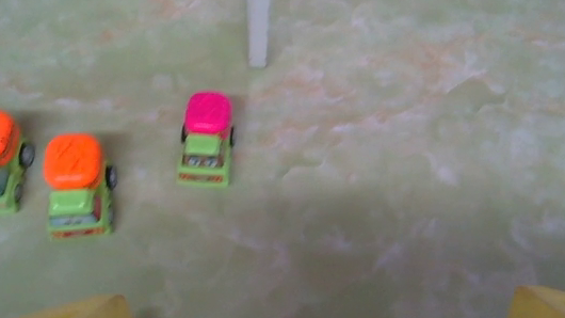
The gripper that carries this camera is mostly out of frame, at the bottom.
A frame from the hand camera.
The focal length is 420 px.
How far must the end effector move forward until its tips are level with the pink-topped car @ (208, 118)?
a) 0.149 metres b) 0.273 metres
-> a)
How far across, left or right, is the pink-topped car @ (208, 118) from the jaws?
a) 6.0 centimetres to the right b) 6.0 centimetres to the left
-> b)
